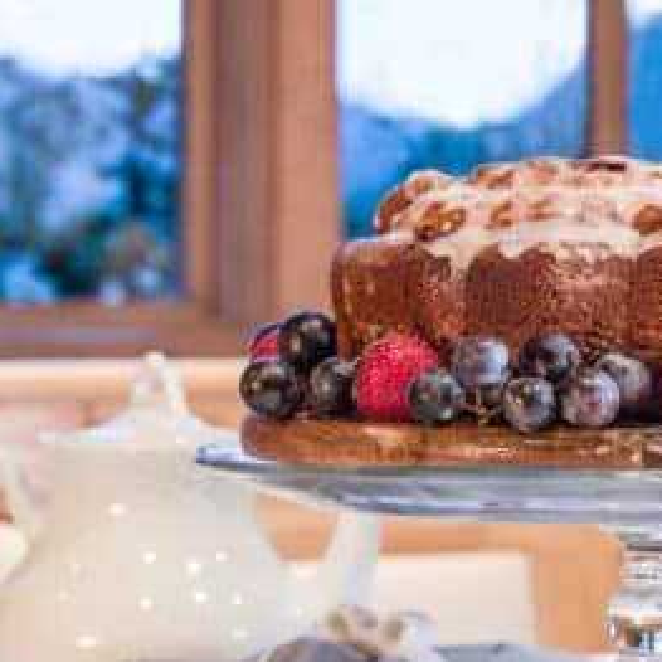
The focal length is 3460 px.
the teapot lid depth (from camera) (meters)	1.45
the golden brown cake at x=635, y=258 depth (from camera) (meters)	1.33
